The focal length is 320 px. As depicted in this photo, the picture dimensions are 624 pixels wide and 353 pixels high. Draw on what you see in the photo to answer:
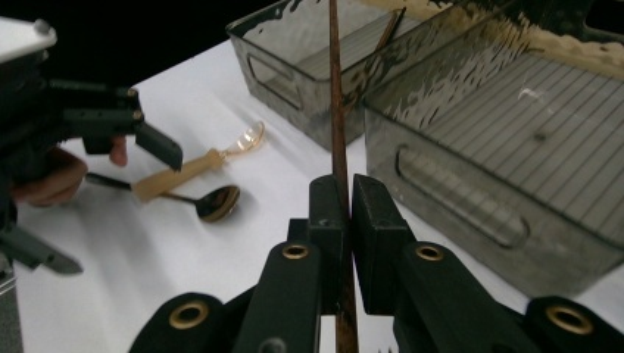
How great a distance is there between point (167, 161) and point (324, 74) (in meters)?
0.20

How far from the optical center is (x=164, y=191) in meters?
0.28

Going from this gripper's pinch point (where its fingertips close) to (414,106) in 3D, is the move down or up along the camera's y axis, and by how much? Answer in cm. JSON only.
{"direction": "up", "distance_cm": 6.2}

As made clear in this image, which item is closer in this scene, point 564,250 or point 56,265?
point 564,250

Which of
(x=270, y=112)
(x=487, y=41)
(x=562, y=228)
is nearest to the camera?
(x=562, y=228)

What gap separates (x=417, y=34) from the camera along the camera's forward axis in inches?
10.32

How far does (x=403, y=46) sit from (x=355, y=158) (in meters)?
0.10

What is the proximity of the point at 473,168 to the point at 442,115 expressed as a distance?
15.0 centimetres

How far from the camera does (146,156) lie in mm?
327

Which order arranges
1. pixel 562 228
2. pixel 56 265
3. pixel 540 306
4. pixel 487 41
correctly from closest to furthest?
pixel 540 306 → pixel 562 228 → pixel 56 265 → pixel 487 41

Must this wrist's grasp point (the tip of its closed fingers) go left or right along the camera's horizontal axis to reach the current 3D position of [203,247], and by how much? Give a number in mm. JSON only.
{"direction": "left", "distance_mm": 92}

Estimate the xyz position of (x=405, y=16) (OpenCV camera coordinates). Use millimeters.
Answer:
(126, -215, 428)

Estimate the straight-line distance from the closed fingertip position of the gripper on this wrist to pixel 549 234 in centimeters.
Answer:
10.7

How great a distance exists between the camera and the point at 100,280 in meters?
0.24

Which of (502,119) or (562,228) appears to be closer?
(562,228)

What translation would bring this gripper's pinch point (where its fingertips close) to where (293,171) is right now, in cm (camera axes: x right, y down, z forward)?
(-2.5, -1.1, 17.0)

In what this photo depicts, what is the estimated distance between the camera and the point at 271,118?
0.33m

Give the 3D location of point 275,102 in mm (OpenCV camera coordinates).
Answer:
(-35, -74, 318)

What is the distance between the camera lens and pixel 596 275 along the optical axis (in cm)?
14.3

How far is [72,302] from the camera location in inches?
9.17

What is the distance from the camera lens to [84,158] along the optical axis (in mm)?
339

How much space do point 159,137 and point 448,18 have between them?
25.9 centimetres

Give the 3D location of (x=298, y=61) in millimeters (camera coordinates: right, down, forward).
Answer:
(-17, -141, 389)

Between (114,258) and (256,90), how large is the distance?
20.6 cm

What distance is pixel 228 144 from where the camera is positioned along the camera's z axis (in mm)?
319

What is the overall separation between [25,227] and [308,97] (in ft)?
0.92

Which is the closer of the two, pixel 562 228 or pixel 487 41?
pixel 562 228
